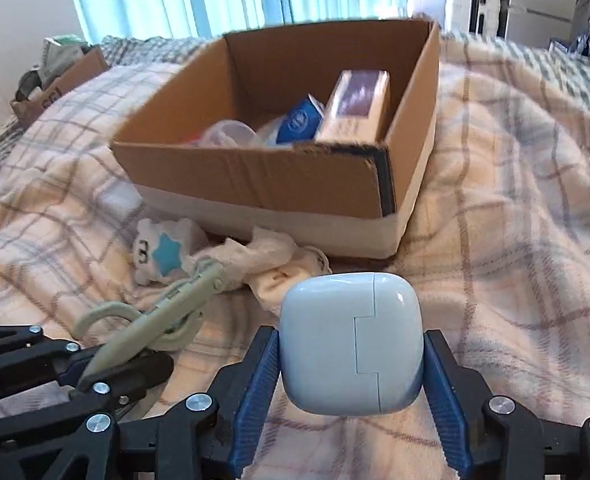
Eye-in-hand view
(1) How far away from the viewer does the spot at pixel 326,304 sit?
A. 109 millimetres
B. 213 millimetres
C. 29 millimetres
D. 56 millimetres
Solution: A.
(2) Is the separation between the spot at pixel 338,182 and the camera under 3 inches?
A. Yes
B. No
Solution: B.
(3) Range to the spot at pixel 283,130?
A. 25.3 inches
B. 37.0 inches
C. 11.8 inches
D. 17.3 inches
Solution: C.
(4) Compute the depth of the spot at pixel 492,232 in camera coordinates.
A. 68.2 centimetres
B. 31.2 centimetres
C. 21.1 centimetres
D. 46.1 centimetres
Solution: C.
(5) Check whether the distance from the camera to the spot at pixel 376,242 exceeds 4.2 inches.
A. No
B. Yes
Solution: B.
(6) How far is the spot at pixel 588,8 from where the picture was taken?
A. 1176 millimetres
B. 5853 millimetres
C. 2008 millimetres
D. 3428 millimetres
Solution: A.
